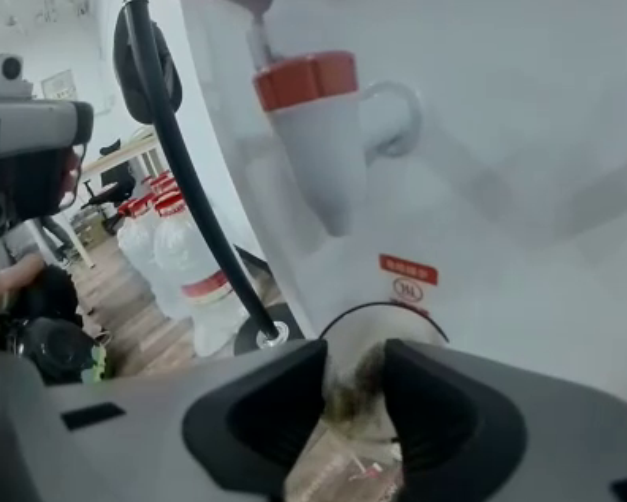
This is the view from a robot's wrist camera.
The distance from the camera to pixel (190, 331) comes out to 93.7 centimeters.
The distance from the camera to pixel (160, 197) comes out to 76.5 centimeters.
The distance from the camera to pixel (225, 266) comes out to 59.4 centimeters.
The distance from the camera to pixel (263, 282) comes out to 102.6 centimeters.
The distance from the camera to pixel (141, 206) comes out to 81.8 centimeters.
The distance from the camera to pixel (173, 292) comes out to 87.8 centimeters.
The estimated depth of pixel (144, 251) from the camera is 83.3 centimeters.
